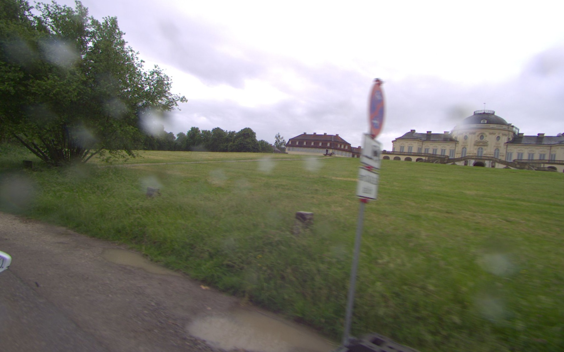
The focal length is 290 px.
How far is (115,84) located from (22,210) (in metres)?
5.86

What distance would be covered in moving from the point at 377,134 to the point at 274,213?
12.2 ft

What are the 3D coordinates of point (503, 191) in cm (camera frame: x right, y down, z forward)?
(1082, 36, 1424)

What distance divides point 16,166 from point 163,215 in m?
11.1

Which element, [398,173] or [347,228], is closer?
[347,228]

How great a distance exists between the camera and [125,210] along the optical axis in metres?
7.12

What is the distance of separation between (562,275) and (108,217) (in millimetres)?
8582

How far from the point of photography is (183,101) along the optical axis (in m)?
15.1

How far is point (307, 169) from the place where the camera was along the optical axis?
22.2 meters

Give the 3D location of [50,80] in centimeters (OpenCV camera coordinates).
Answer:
(-744, -319, 928)

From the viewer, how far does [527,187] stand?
16429mm

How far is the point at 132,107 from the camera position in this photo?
14.0 metres

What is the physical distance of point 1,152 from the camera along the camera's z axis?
1783 cm

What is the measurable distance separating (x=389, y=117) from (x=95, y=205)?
24.9ft

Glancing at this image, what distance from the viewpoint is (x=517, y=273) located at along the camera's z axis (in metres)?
3.97

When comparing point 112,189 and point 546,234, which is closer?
point 546,234

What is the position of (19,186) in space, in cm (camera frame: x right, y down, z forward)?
(-848, 8, 932)

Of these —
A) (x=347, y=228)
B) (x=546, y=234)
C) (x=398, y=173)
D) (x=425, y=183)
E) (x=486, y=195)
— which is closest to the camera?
(x=347, y=228)

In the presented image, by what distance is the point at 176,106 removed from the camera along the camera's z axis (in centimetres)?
1493

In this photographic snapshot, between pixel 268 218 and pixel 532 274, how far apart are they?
4.34 meters

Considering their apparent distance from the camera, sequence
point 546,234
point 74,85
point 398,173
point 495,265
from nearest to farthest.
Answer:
point 495,265 → point 546,234 → point 74,85 → point 398,173

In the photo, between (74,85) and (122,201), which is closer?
(122,201)

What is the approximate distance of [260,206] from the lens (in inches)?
252
